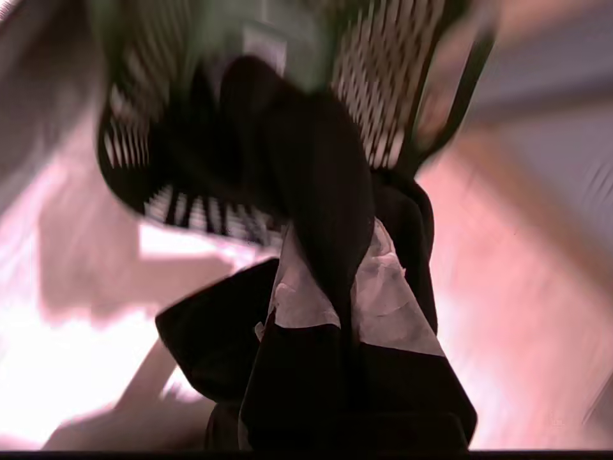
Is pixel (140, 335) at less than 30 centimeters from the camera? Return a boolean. False
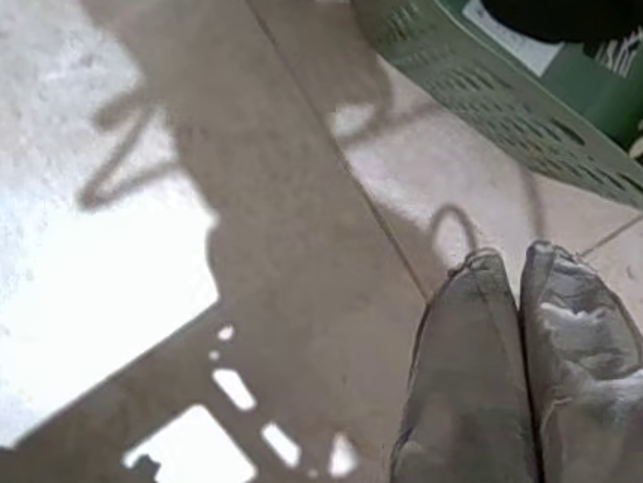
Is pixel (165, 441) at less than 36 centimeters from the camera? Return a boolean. False
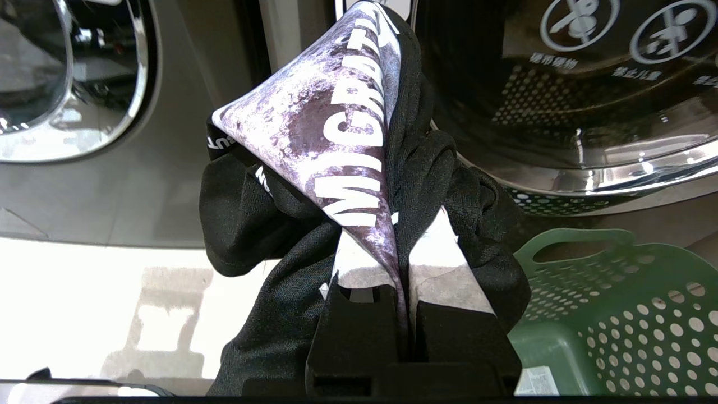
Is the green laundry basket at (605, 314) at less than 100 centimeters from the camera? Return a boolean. True
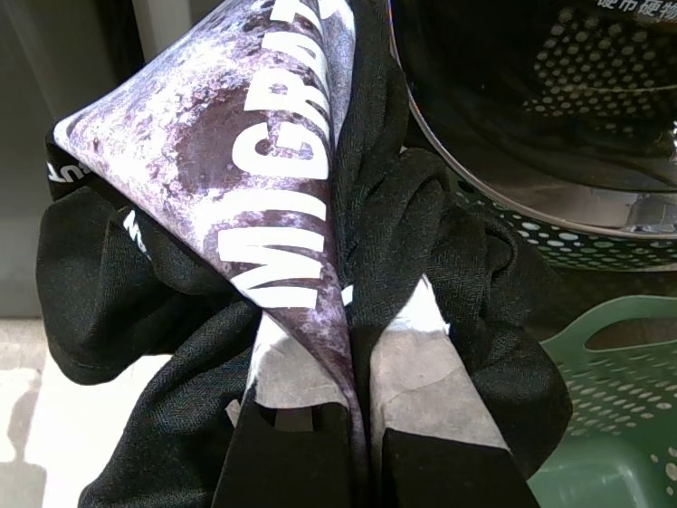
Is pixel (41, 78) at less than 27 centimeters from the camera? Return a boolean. False
